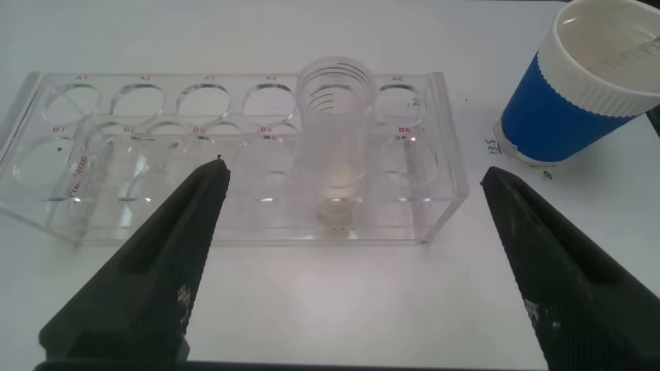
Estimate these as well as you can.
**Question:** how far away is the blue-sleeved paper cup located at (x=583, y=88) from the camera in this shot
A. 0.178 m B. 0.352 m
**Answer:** A. 0.178 m

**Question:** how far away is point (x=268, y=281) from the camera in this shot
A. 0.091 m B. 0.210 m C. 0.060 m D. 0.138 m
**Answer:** B. 0.210 m

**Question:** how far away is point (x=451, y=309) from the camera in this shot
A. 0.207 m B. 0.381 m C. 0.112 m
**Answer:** A. 0.207 m

